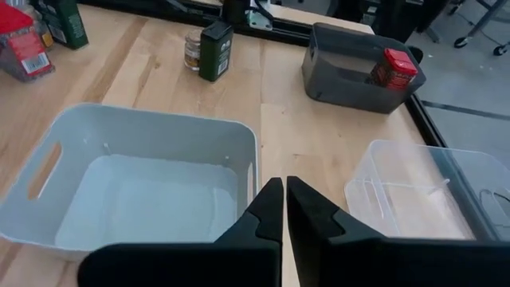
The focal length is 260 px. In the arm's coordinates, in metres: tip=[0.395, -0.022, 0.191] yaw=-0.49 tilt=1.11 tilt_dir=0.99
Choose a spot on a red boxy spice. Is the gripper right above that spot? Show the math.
Red boxy spice: pixel (25, 62)
Going straight down, the gripper lands: below the image
Offset right in the image: about -0.299 m
Offset up in the image: about 0.250 m
Image right, in the arm's axes = (cos(yaw), sin(yaw)) = (cos(-0.49), sin(-0.49)) = (0.882, -0.471)
Image up, in the arm's axes = (-sin(yaw), cos(yaw)) = (0.471, 0.882)
Move = offset right * image right + offset up * image up = -0.299 * (0.882, -0.471) + 0.250 * (0.471, 0.882) = (-0.146, 0.361) m
Goal = tip + move = (0.395, -0.022) + (-0.146, 0.361) = (0.249, 0.339) m
Distance to move = sqrt((-0.146)^2 + 0.361^2) = 0.389 m
Lined up (within 0.02 m)? 0.389 >= 0.02, so no
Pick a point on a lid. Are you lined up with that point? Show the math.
Lid: pixel (397, 57)
Going straight down, the gripper lands: below the image
Offset right in the image: about 0.254 m
Offset up in the image: about 0.354 m
Image right, in the arm's axes = (cos(yaw), sin(yaw)) = (cos(-0.49), sin(-0.49)) = (0.882, -0.471)
Image up, in the arm's axes = (-sin(yaw), cos(yaw)) = (0.471, 0.882)
Move = offset right * image right + offset up * image up = 0.254 * (0.882, -0.471) + 0.354 * (0.471, 0.882) = (0.391, 0.193) m
Goal = tip + move = (0.395, -0.022) + (0.391, 0.193) = (0.786, 0.171) m
Distance to move = sqrt(0.391^2 + 0.193^2) = 0.436 m
Lined up (within 0.02 m)? 0.436 >= 0.02, so no
